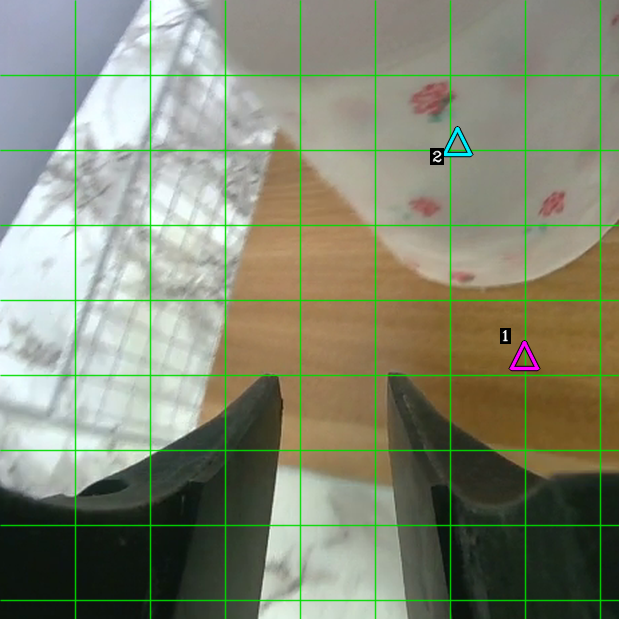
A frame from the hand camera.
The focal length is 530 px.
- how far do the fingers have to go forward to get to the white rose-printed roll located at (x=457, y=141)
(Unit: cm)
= 3.1
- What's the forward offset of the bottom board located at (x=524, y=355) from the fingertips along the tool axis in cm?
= 2.8
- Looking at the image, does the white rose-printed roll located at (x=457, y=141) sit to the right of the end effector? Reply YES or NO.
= YES
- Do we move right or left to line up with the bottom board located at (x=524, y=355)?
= right
